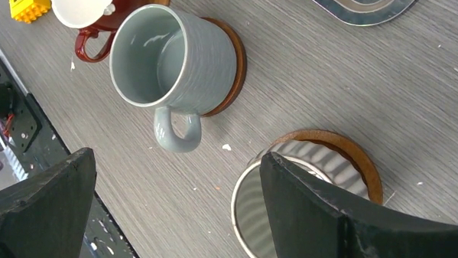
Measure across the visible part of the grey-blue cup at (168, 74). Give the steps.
Physical size ~ 11.9 cm
Edge pixels: (113, 42), (219, 103)
Size in pixels = sqrt((219 - 113)**2 + (103 - 42)**2) = 122 px
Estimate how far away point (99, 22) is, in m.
0.350
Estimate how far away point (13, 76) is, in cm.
59.0
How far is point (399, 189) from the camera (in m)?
0.267
